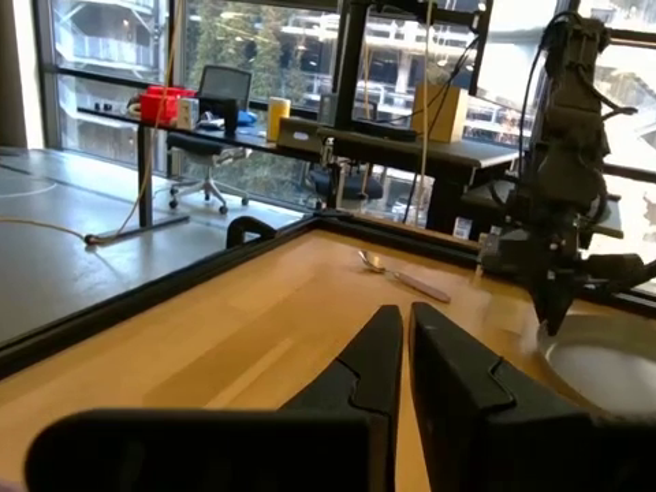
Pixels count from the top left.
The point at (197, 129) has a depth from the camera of two hundred fifteen centimetres.
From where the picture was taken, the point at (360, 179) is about two hundred forty-seven centimetres away.
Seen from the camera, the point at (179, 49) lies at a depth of three hundred sixty-one centimetres.
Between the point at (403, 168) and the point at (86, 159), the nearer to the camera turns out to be the point at (403, 168).
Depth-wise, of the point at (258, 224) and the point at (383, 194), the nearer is the point at (258, 224).
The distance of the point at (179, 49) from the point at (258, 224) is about three hundred forty-eight centimetres.
